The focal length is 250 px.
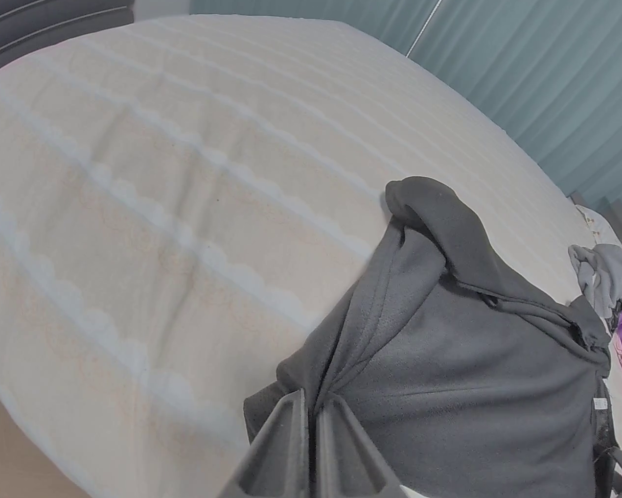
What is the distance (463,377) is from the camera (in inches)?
6.33

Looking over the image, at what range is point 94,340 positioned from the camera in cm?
10.3

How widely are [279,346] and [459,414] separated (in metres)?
0.139

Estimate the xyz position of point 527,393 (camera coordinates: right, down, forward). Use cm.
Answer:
(20.6, 13.3, 16.9)

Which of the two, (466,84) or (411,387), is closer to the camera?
(411,387)

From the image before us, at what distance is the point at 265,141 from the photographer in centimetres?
23.3

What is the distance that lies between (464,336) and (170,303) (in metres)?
0.220

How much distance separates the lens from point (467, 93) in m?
1.129

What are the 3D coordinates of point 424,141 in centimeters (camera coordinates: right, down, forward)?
(18.3, -17.6, 37.6)

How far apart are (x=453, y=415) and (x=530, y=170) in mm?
987

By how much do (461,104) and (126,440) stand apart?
3.741 feet

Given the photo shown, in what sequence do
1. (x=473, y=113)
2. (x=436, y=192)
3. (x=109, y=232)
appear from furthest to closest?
1. (x=473, y=113)
2. (x=436, y=192)
3. (x=109, y=232)

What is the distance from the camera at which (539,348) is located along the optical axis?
0.702 ft

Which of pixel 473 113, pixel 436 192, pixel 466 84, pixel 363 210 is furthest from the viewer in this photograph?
pixel 466 84

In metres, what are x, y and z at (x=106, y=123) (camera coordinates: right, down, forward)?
(-0.183, -0.116, 0.178)

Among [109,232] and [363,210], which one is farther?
[363,210]

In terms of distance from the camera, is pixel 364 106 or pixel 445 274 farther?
pixel 364 106

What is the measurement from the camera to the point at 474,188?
359 mm

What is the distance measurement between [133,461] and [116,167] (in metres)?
0.192

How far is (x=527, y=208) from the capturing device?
1.458ft

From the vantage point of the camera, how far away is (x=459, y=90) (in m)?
1.143

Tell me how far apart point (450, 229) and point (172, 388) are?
22.0 cm

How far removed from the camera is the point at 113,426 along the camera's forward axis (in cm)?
8.6
